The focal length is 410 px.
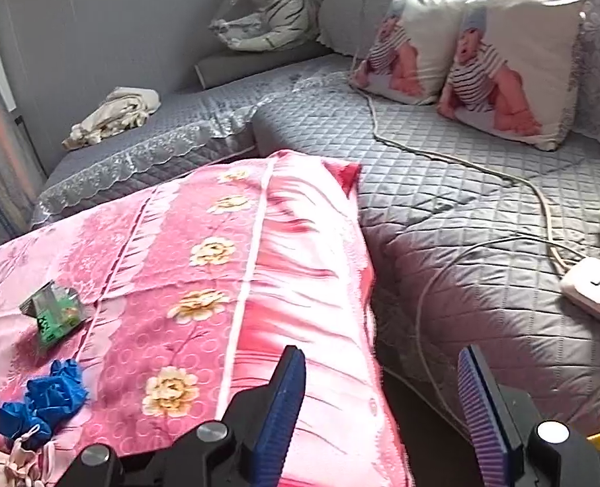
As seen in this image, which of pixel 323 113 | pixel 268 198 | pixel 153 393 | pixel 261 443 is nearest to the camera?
pixel 261 443

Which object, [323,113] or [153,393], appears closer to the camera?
[153,393]

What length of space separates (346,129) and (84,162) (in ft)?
3.67

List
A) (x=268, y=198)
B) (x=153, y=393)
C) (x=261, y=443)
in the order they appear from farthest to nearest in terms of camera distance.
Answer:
(x=268, y=198), (x=153, y=393), (x=261, y=443)

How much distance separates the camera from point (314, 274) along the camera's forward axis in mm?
408

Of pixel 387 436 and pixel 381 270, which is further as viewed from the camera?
pixel 381 270

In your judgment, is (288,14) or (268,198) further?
(288,14)

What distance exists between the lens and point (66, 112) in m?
2.06

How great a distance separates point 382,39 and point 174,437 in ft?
4.21

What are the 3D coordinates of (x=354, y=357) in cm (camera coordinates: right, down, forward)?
(4.7, 10.2, 35.2)

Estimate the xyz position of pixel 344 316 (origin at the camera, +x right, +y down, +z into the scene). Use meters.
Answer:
(0.042, 0.070, 0.382)

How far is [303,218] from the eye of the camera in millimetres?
470

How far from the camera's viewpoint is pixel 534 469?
0.06 meters

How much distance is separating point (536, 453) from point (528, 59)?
0.91 meters

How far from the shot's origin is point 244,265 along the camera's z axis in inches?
15.59

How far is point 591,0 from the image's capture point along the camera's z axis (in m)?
0.65

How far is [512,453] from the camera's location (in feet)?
0.21

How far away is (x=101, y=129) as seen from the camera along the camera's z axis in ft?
5.75

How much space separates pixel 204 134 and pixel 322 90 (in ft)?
1.50

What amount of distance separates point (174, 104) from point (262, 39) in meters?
0.57

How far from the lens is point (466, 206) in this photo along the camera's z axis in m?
0.62

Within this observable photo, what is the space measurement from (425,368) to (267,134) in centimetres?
89.9

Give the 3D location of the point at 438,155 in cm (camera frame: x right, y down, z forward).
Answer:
(27.4, -17.9, 77.0)
